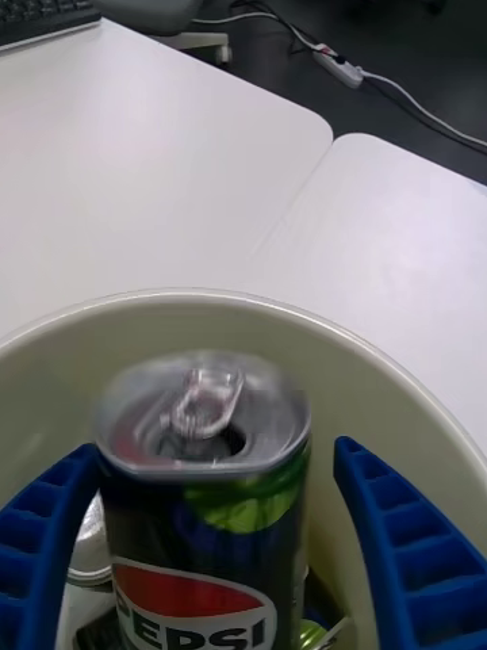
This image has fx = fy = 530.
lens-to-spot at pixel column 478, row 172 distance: 69.8 inches
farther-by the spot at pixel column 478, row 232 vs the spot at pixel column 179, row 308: 13.4 inches
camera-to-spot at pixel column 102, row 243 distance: 18.6 inches
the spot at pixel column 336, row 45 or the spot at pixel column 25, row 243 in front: The spot at pixel column 25, row 243
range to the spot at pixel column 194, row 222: 19.5 inches
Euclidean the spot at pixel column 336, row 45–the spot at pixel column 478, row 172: 30.1 inches
